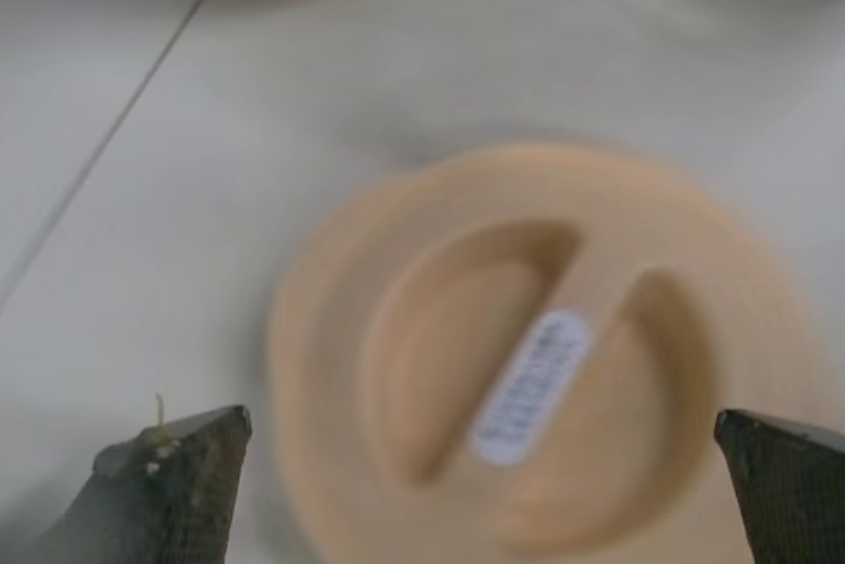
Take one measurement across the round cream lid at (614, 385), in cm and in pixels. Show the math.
Real size ≈ 12.3 cm
Edge pixels: (290, 494), (803, 323)
Size in the image = √((803 - 290)² + (494 - 323)²) = 541 px
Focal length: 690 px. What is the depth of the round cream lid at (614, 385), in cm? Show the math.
Depth = focal length × real size / size in the image = 690 × 12.3 / 541 = 15.7 cm
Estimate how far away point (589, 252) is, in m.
0.157
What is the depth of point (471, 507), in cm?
14.3
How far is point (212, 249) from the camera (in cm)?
19.5
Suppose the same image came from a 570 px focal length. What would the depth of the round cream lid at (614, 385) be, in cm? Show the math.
Depth = focal length × real size / size in the image = 570 × 12.3 / 541 = 13.0 cm
